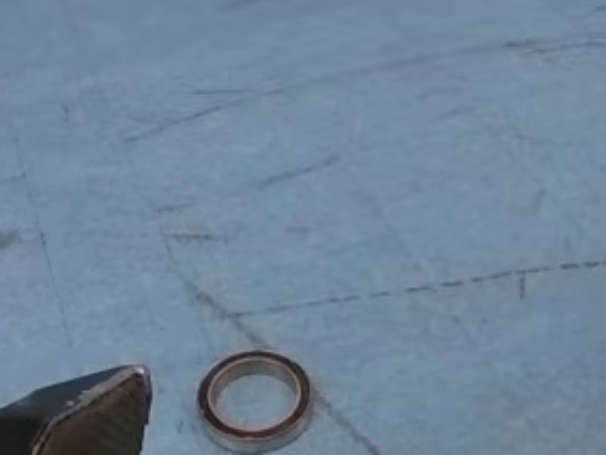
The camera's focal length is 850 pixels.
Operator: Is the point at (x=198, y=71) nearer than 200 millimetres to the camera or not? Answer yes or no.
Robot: no
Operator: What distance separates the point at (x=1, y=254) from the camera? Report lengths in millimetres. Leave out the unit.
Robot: 188
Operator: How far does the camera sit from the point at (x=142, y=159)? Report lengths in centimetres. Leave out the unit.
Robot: 21.3
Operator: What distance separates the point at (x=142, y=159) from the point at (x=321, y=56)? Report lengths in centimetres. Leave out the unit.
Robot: 6.5
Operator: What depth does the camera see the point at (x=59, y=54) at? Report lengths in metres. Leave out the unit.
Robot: 0.252
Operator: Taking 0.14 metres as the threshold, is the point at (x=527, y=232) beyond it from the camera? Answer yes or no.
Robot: yes
